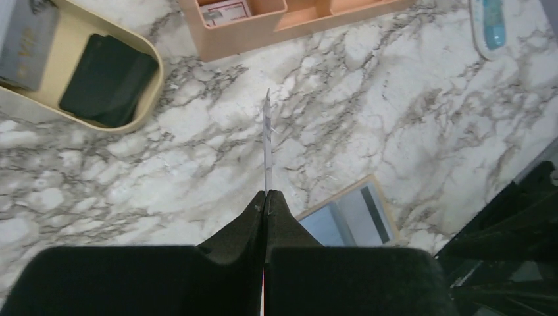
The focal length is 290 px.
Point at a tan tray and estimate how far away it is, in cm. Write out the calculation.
Pixel: (80, 23)
Endpoints: (67, 117), (113, 24)
Span in the image = √((113 - 67)² + (117 - 24)²) = 104 px
Real span ≈ 10.7 cm
Distance from the camera = focal length · real span / span in the image = 290 · 10.7 / 104 = 29.8 cm
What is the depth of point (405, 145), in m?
0.422
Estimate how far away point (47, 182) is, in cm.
28.9
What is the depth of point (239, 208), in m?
0.347
